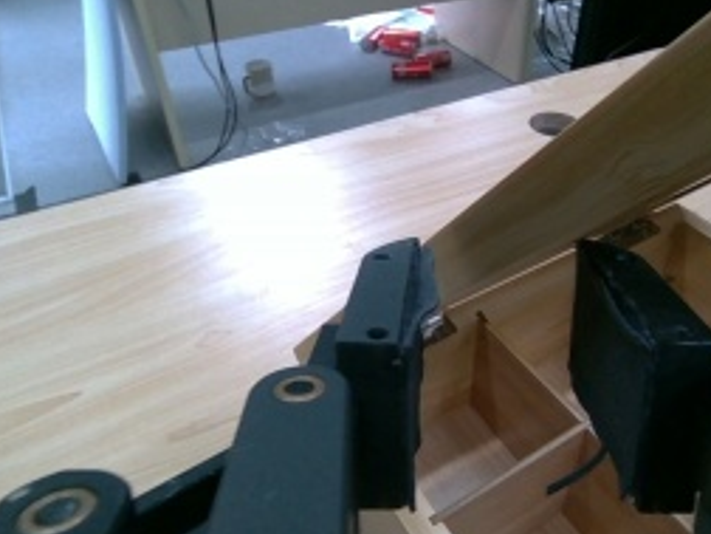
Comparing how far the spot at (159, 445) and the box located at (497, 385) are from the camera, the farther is the spot at (159, 445).
